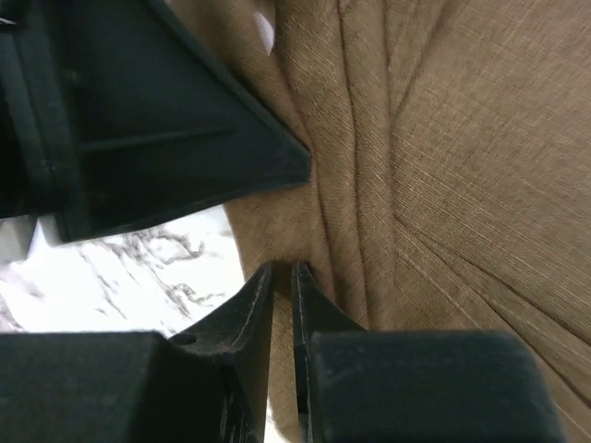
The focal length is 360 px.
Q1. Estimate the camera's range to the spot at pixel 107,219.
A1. 0.094 meters.

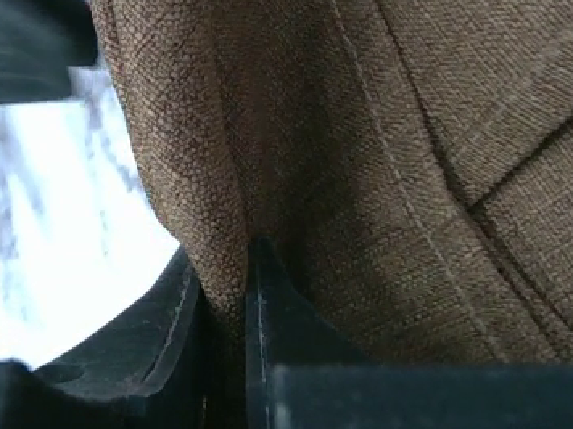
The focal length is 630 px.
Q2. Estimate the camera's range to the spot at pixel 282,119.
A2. 0.135 meters.

